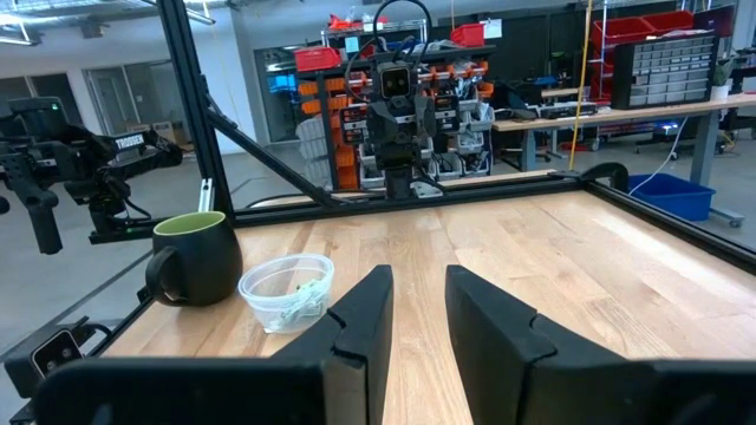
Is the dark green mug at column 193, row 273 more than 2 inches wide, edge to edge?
yep
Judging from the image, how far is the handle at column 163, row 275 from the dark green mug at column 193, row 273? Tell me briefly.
Best guess: 1.3 inches.
